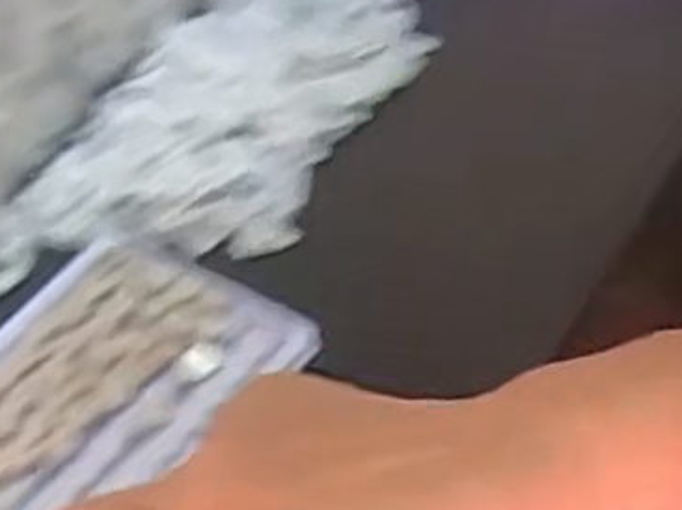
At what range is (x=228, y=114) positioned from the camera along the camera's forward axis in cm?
51.9

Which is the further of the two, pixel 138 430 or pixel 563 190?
pixel 563 190

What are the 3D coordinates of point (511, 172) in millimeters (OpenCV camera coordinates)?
(70, -34, 530)

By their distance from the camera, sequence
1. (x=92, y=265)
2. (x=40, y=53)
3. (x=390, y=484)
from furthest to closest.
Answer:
(x=40, y=53)
(x=92, y=265)
(x=390, y=484)

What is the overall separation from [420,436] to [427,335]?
236 mm

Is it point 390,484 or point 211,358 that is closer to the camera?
point 390,484

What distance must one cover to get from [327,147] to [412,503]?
24.3 cm

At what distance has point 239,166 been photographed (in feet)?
1.682

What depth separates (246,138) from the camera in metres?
0.517

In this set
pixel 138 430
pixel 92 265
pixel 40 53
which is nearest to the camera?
pixel 138 430

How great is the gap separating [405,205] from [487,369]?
0.299ft

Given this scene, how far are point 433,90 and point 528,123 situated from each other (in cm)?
4.2

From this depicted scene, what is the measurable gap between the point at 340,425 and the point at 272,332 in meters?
0.129

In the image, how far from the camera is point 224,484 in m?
0.298

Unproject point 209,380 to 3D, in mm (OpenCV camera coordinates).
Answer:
(-43, 42, 440)

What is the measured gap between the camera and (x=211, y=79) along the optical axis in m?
0.525

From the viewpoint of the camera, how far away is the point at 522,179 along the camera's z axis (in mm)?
529

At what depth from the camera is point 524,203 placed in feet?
1.736

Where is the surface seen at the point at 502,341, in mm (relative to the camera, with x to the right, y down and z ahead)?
(70, 38, 561)

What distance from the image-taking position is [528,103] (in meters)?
0.538

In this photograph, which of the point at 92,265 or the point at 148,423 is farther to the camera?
the point at 92,265

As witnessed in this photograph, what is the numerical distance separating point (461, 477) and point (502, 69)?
0.915 ft

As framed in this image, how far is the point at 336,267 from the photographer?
1.743ft
